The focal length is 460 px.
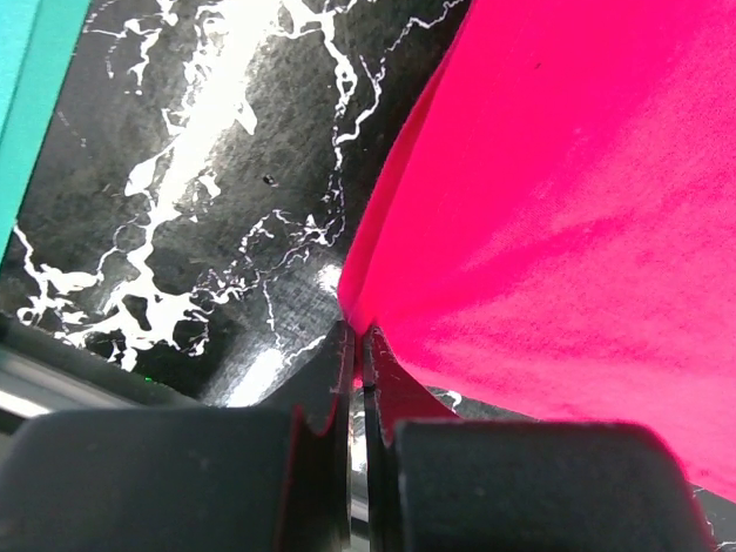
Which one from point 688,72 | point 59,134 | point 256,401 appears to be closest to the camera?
point 256,401

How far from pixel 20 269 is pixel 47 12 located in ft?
0.299

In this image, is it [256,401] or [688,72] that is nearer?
[256,401]

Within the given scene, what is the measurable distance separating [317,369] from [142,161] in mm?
96

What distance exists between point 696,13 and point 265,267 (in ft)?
0.489

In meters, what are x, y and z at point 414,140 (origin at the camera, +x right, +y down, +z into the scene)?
(0.013, -0.037, 0.127)

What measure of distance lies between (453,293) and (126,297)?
0.123 meters

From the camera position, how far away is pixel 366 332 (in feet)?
0.459

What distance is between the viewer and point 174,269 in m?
0.168

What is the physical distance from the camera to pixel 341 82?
0.448ft

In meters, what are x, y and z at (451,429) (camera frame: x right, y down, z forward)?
(0.007, 0.014, 0.041)

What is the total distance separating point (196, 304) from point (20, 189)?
6.9 cm

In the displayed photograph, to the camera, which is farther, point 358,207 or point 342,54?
point 358,207

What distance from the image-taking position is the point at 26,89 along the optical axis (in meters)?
0.136

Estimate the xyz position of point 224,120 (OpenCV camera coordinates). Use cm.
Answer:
(-4.4, -4.8, 14.1)

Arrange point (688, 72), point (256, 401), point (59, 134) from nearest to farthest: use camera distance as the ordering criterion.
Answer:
point (256, 401), point (688, 72), point (59, 134)

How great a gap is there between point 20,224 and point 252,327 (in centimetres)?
8.8

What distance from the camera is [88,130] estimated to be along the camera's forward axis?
14.3 cm

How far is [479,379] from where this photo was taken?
0.167 metres

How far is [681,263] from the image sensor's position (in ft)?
0.475

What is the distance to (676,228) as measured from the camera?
0.458 feet

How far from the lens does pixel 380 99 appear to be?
0.455ft

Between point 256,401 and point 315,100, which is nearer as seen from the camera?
point 256,401
